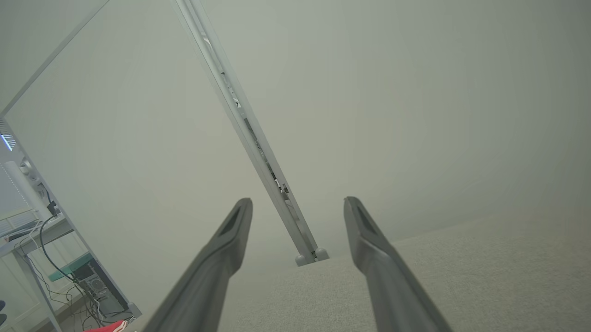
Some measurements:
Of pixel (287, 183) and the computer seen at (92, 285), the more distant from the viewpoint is the computer seen at (92, 285).
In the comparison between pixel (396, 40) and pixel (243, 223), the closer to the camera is pixel (243, 223).
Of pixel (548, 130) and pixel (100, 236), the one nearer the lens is pixel (548, 130).
